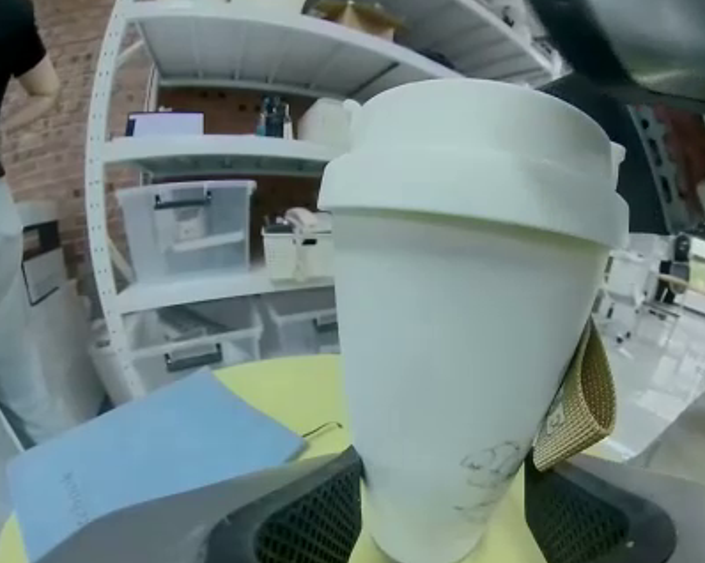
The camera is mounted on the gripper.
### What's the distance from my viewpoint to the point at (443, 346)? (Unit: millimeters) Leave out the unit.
48

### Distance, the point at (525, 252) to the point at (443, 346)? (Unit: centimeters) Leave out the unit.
2.3

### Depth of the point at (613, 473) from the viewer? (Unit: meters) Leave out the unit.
0.034

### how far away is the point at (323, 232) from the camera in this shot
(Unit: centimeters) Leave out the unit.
87.8

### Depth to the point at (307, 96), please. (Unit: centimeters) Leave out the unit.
137.9

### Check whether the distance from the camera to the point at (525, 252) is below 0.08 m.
yes

